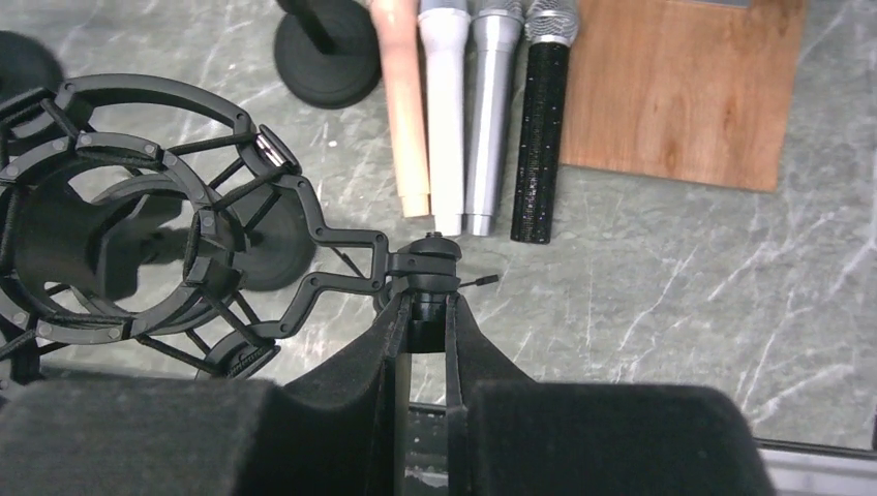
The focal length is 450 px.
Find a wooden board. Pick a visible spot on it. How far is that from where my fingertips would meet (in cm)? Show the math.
Where the fingertips would meet: pixel (429, 302), depth ≈ 14.9 cm
Wooden board: pixel (683, 93), depth ≈ 43.5 cm
Ahead = object depth − fingertip depth = 43.5 − 14.9 = 28.6 cm
Right of the fingertips ≈ 23.7 cm
Down from the fingertips ≈ -16.8 cm
Total distance = √(ahead² + right² + down²) = √(28.6² + 23.7² + (-16.8)²) = 40.8 cm
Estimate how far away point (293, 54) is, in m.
0.434
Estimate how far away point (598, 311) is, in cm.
45.8
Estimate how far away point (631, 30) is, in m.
0.432
